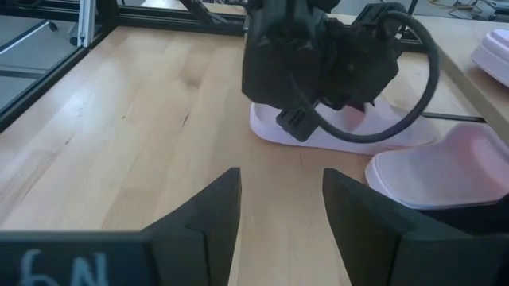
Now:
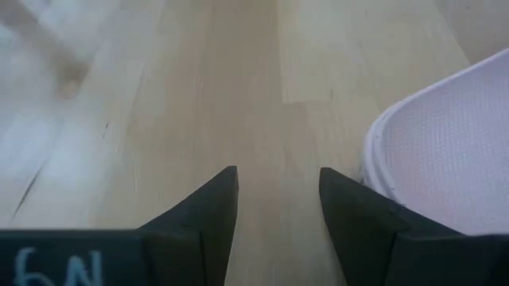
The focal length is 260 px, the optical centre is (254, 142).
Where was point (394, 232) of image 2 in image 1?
on the gripper
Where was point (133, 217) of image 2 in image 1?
[242, 133]
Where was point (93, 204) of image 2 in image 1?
[225, 127]
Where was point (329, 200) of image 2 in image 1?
on the gripper
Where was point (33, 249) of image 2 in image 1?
on the gripper
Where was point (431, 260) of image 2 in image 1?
on the gripper
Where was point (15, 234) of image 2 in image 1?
on the gripper
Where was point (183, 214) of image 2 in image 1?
on the gripper
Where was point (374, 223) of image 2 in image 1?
on the gripper
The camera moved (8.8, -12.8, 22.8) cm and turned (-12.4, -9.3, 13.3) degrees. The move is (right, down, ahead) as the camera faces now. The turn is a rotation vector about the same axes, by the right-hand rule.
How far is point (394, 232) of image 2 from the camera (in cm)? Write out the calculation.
In image 1: it moves with the camera, so can't triangulate
Depth: about 5.9 cm
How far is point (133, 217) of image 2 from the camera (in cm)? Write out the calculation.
In image 1: (242, 133)
Lens distortion: small
Without the rotation = (242, 133) rotated by (12.4, 9.3, -13.3) degrees = (276, 74)
Disparity in x = 276 - 133 = 143 px
Pixels from centre = 276 - 254 = 22 px
Depth = (focal length * move right - pixels from centre * move ahead) / disparity = (260 * 8.8 - 22 * 22.8) / 143 = (2288 - 501.6) / 143 = 1786.4 / 143 = 12.5 cm
